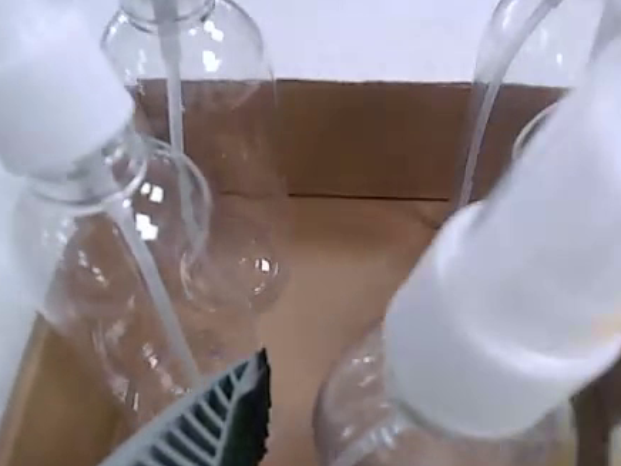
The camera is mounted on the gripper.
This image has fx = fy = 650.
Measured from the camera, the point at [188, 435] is 10.0 centimeters away.
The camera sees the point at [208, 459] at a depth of 9.5 centimeters.
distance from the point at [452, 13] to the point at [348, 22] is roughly 4.7 centimeters
